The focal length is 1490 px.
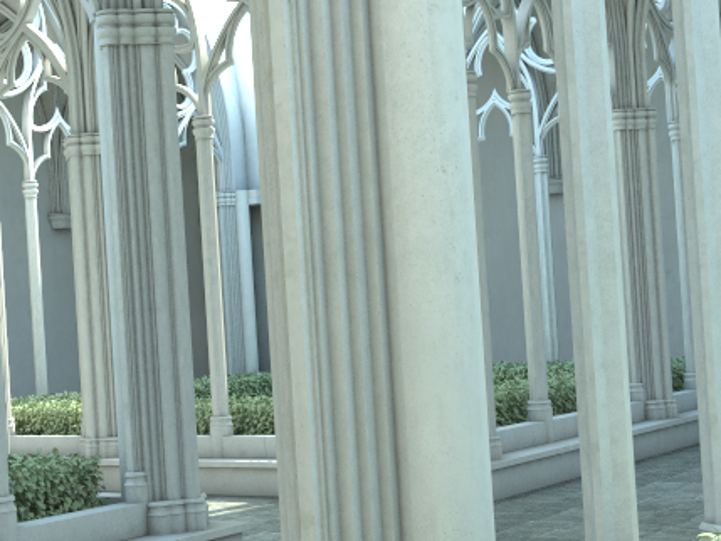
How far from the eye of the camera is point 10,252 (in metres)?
26.9

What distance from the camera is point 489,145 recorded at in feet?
93.4

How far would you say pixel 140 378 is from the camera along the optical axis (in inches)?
409

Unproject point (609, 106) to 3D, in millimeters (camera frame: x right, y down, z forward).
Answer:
(917, -609, 5731)

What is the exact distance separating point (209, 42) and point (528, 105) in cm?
1052

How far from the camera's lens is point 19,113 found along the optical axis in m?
27.3

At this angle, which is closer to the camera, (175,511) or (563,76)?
(563,76)

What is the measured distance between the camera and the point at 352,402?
160 inches

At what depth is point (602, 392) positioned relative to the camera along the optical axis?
18.6 feet

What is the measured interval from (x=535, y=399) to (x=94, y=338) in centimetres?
494

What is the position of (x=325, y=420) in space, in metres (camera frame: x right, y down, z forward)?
(-0.10, 0.41, 4.04)

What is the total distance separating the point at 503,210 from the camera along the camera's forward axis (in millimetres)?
28341

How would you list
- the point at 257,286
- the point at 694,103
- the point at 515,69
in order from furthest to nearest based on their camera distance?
the point at 257,286
the point at 515,69
the point at 694,103

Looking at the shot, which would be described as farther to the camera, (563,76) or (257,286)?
(257,286)

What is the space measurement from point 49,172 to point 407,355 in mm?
24646

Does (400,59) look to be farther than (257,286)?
No

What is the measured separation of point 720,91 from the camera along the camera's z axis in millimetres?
6802

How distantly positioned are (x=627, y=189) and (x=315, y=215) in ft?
48.0

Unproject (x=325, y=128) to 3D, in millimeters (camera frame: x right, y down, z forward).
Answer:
(-98, -385, 4075)

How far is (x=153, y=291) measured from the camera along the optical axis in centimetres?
1046

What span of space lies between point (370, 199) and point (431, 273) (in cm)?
26

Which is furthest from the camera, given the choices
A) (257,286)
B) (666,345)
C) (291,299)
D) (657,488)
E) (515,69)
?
(257,286)

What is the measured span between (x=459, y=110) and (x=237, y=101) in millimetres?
22755
